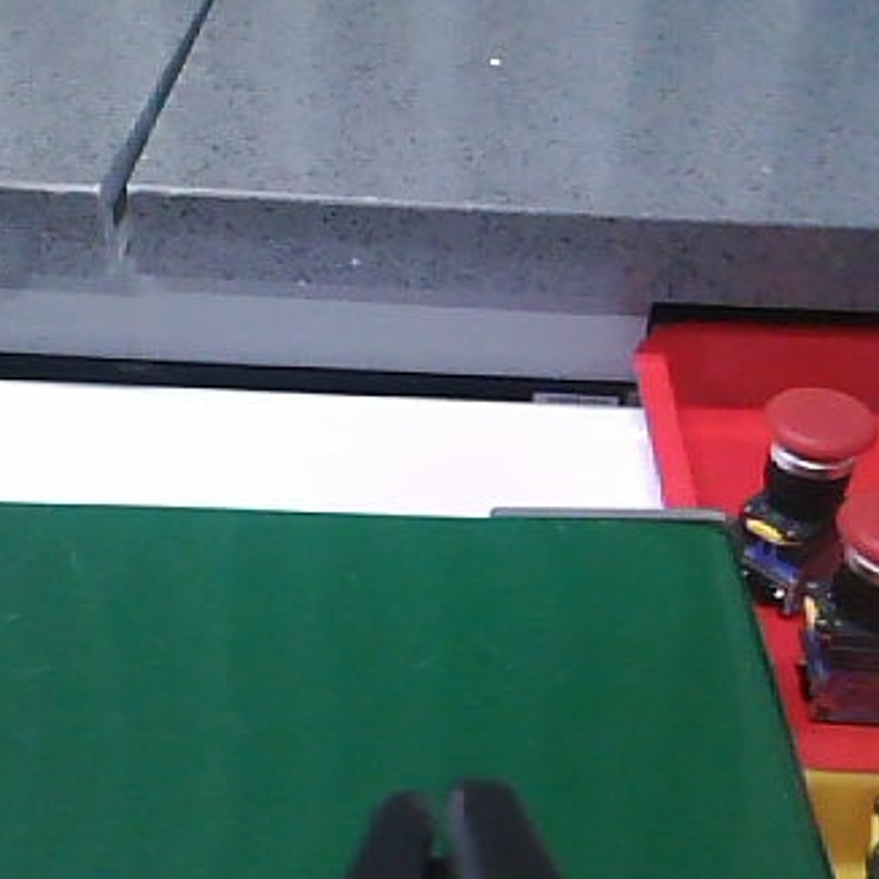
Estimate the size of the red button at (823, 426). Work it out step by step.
True size ≈ 3.5 cm
Endpoints: (769, 426), (874, 426)
Size in pixels = 874 - 769 = 105 px
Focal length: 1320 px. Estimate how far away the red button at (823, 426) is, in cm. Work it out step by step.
Distance from the camera = focal length · true size / size in pixels = 1320 · 3.5 / 105 = 44.0 cm
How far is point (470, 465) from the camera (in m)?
0.554
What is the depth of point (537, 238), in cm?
53.5
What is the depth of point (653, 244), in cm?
53.5
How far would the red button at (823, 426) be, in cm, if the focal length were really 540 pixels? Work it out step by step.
Distance from the camera = focal length · true size / size in pixels = 540 · 3.5 / 105 = 18.0 cm
